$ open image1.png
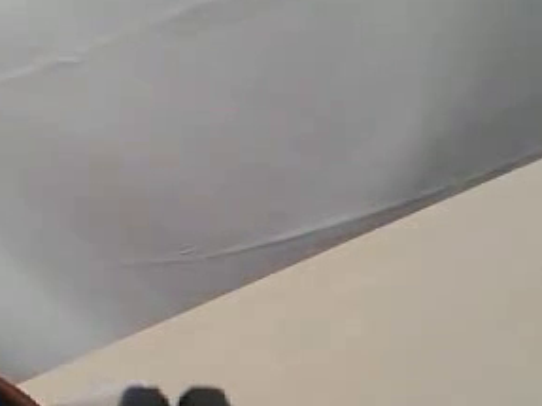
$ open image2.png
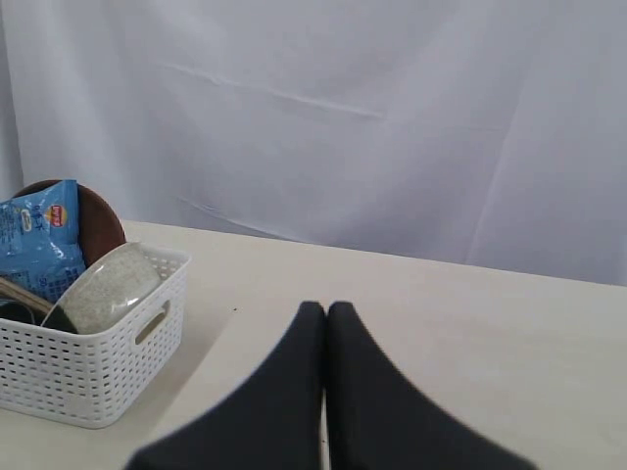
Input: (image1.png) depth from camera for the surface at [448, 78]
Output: Roughly 875 mm.
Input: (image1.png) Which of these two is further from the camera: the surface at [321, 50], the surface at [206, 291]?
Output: It's the surface at [206, 291].
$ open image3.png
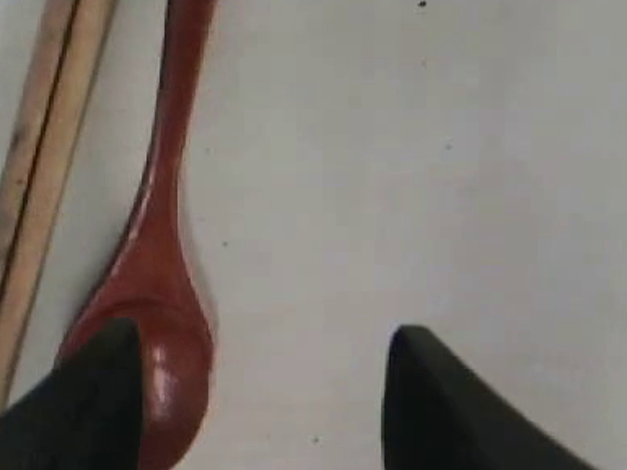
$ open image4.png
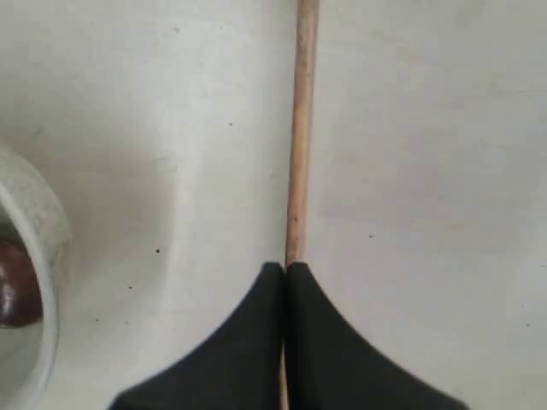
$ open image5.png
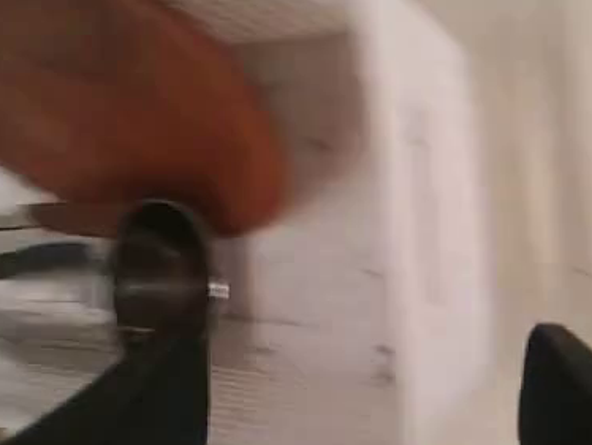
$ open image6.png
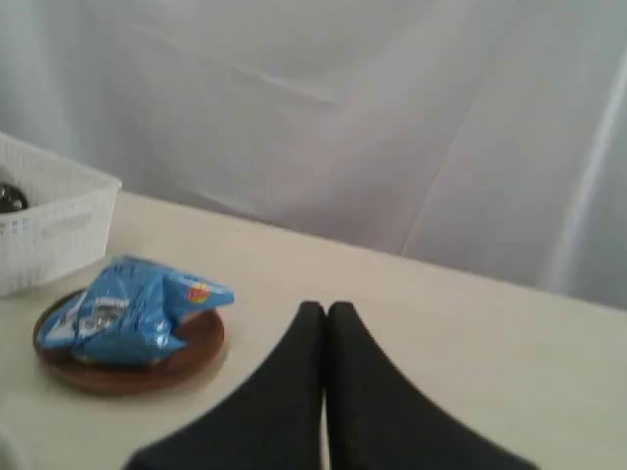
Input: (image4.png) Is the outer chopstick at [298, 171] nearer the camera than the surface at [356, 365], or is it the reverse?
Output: The surface at [356, 365], I think.
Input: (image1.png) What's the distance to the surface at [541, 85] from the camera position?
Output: Depth: 851 mm.
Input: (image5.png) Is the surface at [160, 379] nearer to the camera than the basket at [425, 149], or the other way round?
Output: The surface at [160, 379] sits closer.
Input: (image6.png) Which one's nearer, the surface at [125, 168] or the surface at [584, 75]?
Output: The surface at [584, 75].
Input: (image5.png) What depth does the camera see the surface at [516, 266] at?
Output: Roughly 263 mm from the viewpoint.
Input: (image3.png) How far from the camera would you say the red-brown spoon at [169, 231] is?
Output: It's 191 mm away.
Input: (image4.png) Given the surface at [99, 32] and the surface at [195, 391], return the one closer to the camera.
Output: The surface at [195, 391], by the look of it.
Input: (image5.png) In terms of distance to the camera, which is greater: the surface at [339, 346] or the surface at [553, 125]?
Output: That would be the surface at [339, 346].
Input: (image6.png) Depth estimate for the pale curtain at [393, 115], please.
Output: Roughly 797 mm from the viewpoint.
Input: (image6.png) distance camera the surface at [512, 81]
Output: The depth is 738 mm.
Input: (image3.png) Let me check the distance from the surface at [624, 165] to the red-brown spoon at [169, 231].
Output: roughly 120 mm
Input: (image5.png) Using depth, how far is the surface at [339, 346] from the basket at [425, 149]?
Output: Roughly 82 mm in a straight line.
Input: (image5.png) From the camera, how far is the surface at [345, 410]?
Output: It's 300 mm away.
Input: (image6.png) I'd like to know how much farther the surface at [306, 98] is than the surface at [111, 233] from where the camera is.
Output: My estimate is 208 mm.
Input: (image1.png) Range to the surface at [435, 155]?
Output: The surface at [435, 155] sits about 913 mm away.
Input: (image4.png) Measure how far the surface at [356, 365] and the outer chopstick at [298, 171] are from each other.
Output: Somewhere around 98 mm.
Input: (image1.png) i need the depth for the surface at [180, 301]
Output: Close to 1054 mm.
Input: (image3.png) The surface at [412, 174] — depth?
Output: The surface at [412, 174] sits about 204 mm away.
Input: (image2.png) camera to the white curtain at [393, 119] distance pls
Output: Approximately 809 mm.
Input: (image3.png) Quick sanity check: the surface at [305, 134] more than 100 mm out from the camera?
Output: yes
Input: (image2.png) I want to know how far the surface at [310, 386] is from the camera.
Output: I'd say 78 mm.
